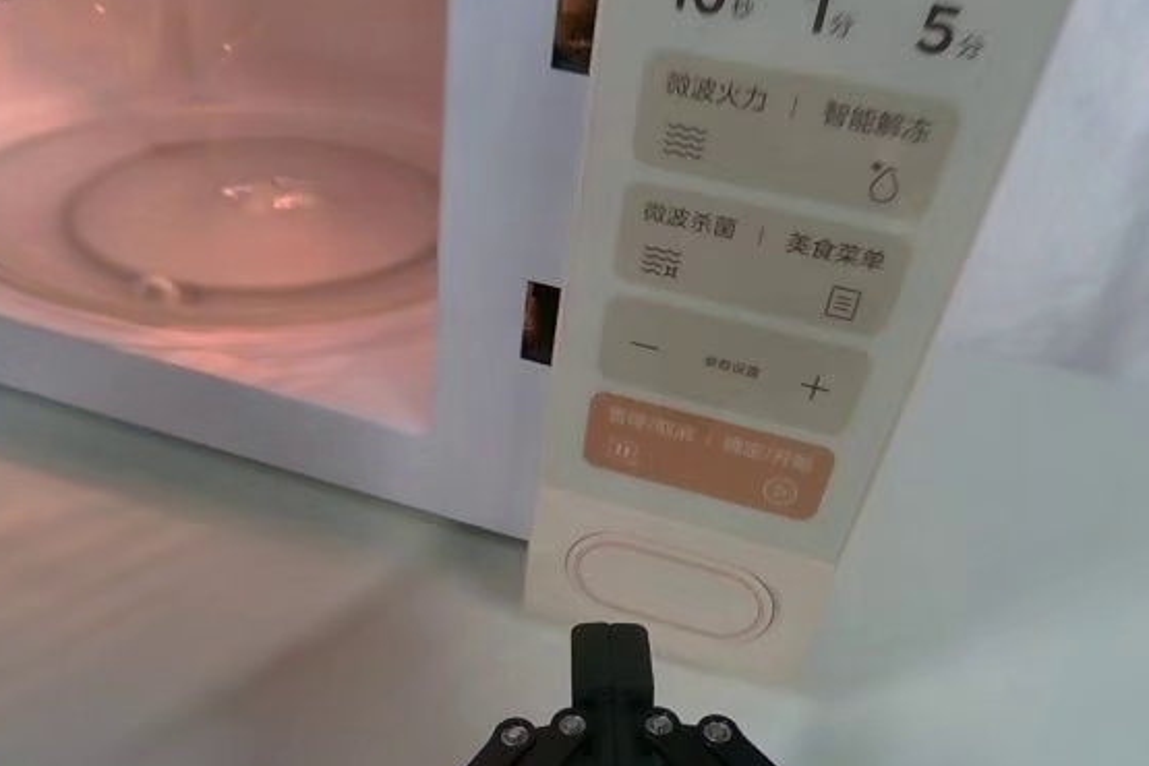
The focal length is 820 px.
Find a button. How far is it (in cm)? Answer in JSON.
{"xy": [719, 363], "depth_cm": 18.4}
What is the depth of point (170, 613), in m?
0.243
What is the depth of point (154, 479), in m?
0.288
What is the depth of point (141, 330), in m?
0.284
